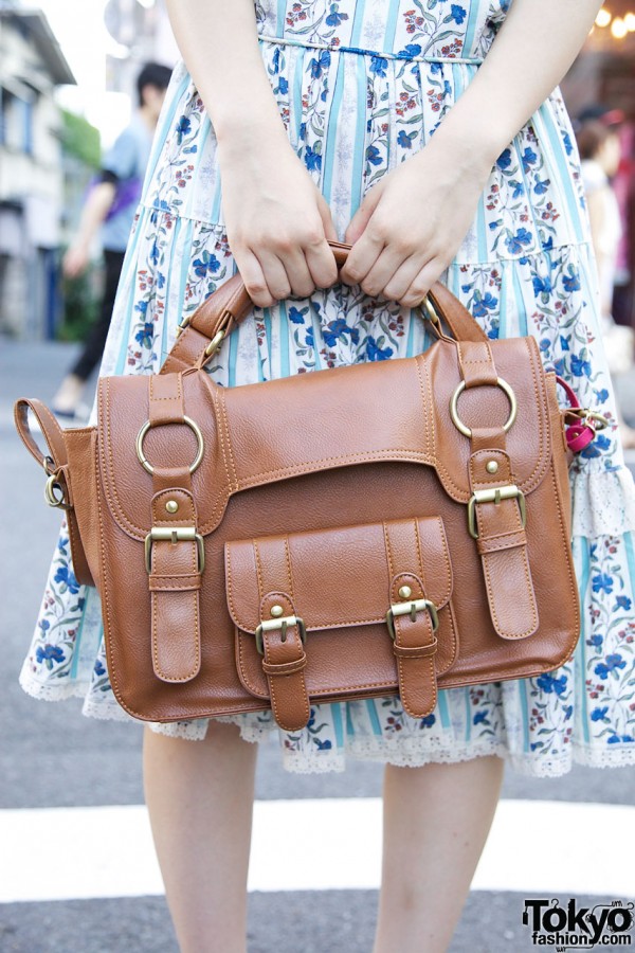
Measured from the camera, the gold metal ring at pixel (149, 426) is 1.157 metres away.
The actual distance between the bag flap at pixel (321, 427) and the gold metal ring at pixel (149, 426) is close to 0.124 metres.
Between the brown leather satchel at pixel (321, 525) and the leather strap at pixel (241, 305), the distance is 0.180 metres.
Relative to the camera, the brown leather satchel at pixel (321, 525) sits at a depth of 1.165 metres.
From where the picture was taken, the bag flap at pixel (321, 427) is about 1.155 metres away.
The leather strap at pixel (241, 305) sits 1.204 metres from the camera.
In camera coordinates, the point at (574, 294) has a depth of 1.252 metres.
